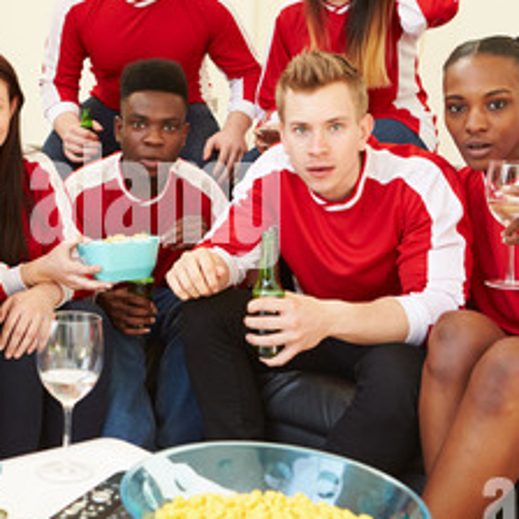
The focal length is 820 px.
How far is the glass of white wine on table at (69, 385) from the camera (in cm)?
129.8
